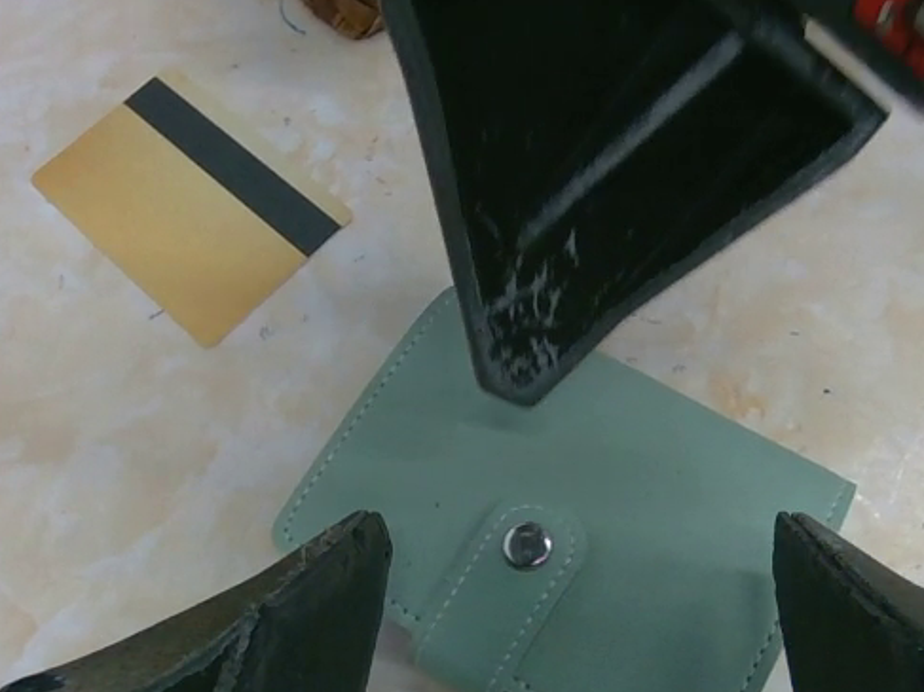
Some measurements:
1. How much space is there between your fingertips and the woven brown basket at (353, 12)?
7.1 in
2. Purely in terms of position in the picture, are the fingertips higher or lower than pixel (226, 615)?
higher
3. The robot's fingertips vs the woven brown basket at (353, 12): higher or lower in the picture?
lower
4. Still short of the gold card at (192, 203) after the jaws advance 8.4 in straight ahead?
no
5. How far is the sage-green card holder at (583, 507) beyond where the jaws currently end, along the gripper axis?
0.7 in
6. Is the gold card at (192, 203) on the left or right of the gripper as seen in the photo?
left
